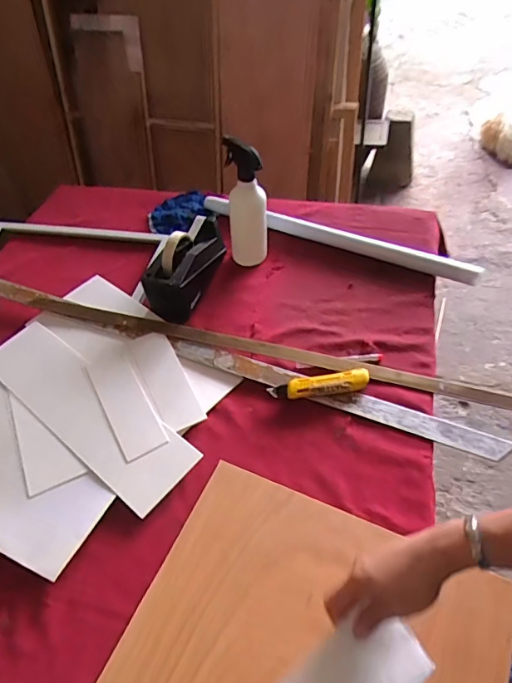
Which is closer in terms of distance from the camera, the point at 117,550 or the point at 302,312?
the point at 117,550

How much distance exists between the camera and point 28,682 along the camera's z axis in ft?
1.785

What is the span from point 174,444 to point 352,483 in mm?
257

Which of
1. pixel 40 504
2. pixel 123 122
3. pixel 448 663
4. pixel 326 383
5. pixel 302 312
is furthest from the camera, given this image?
pixel 123 122

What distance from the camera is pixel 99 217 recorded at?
115.2 centimetres

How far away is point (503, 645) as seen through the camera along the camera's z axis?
1.724ft

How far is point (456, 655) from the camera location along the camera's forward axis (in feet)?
1.712

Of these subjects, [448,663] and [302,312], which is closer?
[448,663]

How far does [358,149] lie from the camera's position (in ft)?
6.981

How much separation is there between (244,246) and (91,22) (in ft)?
4.130

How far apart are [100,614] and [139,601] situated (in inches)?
1.86

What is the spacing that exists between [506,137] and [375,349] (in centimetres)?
221.3

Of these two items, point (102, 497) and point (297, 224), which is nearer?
point (102, 497)

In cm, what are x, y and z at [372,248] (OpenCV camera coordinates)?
(22.8, -18.1, 96.1)

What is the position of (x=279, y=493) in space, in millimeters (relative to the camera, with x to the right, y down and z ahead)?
(32, 205, 663)

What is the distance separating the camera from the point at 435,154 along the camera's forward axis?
2.621 meters

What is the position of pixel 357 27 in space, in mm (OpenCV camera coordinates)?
(359, -1108, 1735)

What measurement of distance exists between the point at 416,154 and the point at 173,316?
212.7 centimetres

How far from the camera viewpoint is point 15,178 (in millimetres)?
2047

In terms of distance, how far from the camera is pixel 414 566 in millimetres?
472

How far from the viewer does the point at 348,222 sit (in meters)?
1.045

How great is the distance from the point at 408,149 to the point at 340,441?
6.646ft

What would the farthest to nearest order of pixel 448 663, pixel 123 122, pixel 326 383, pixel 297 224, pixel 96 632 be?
pixel 123 122 → pixel 297 224 → pixel 326 383 → pixel 96 632 → pixel 448 663
